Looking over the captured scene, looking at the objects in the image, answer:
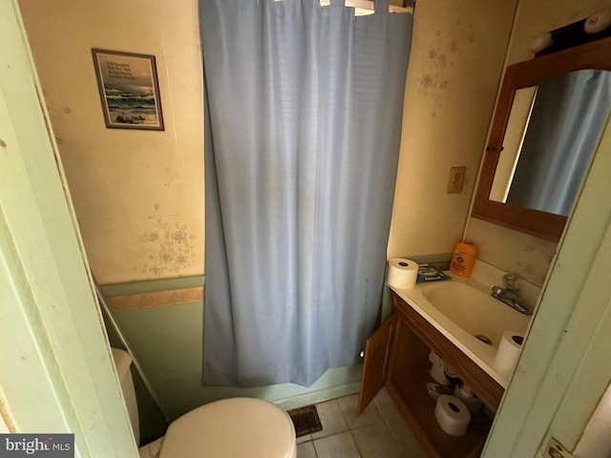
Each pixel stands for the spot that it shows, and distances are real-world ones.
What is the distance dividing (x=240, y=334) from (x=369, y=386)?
83 cm

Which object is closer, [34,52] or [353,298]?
[34,52]

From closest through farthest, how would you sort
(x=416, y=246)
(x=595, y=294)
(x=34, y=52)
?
(x=595, y=294)
(x=34, y=52)
(x=416, y=246)

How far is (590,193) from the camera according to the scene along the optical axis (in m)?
0.38

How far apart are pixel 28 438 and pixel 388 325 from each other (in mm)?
1340

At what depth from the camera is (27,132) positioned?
28 centimetres

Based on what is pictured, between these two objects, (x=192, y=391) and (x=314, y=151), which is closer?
(x=314, y=151)

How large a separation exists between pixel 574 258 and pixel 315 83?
89 cm

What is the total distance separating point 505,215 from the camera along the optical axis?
1.13 meters

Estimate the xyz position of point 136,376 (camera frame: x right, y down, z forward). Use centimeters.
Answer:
(-78, 68, 111)

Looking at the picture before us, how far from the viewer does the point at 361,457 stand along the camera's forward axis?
1.24 metres

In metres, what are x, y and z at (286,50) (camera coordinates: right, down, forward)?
(-0.07, -0.64, 0.88)

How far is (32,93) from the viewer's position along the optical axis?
29 centimetres

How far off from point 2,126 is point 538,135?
5.05 feet

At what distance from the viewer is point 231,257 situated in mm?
1026

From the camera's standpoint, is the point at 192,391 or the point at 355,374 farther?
the point at 355,374

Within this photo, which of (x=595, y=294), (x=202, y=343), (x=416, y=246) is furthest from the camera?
(x=416, y=246)

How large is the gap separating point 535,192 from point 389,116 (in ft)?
2.31

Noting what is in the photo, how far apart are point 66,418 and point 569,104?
164 cm

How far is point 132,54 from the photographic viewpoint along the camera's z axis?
0.80 metres

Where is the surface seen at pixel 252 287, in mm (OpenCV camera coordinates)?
(-238, 264, 1093)

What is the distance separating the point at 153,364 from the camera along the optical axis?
1.13 metres

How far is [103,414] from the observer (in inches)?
16.0
